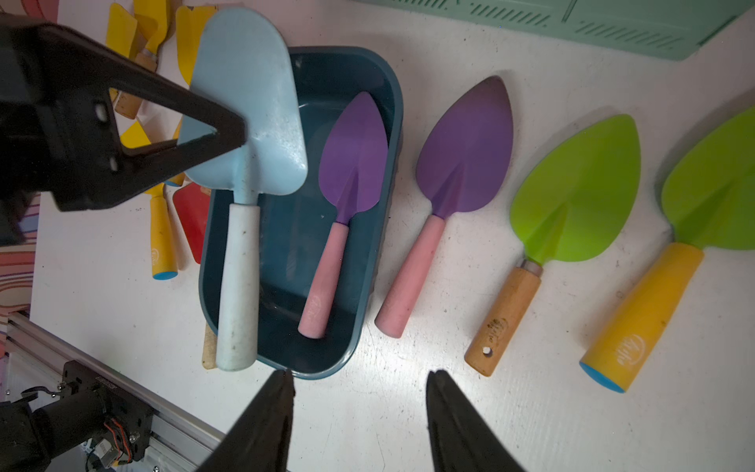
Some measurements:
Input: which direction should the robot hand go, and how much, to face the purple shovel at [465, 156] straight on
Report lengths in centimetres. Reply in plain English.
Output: Move the gripper 8.5 centimetres to the right and 4.3 centimetres up.
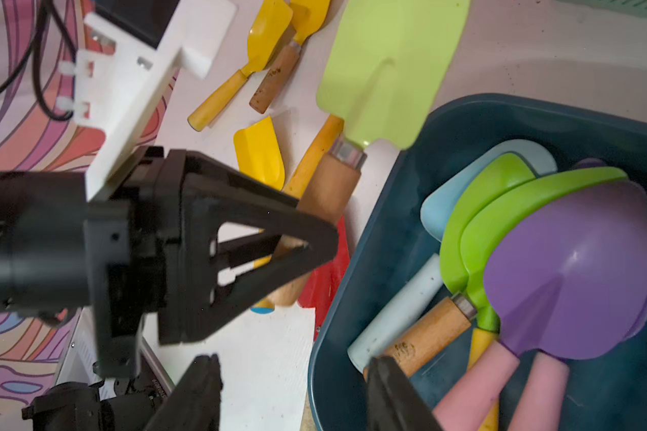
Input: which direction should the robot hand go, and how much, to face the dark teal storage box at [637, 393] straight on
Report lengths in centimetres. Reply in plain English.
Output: Move the gripper 17.7 centimetres to the right and 8.6 centimetres down.
